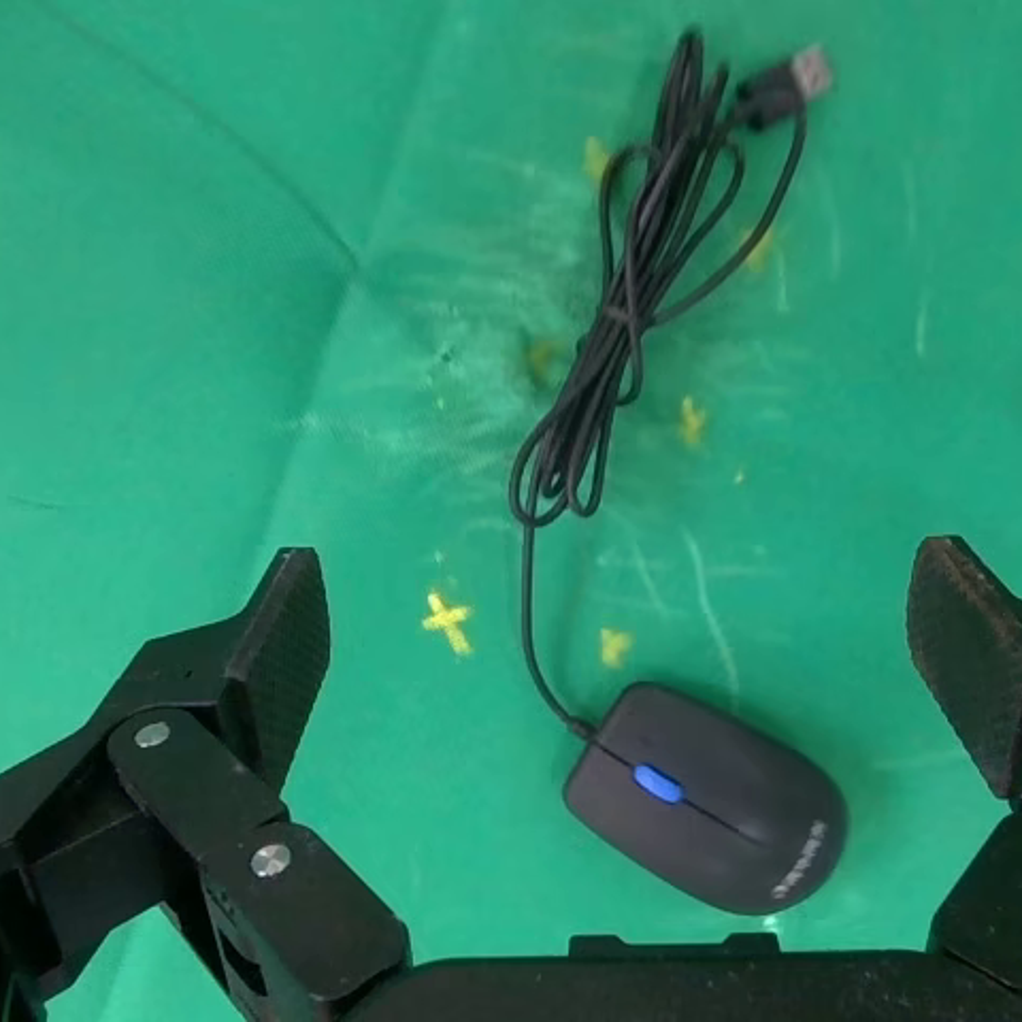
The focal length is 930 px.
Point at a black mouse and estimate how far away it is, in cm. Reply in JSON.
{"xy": [705, 795], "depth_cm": 28.9}
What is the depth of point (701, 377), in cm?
28.6
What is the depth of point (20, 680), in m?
0.242
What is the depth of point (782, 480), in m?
0.303
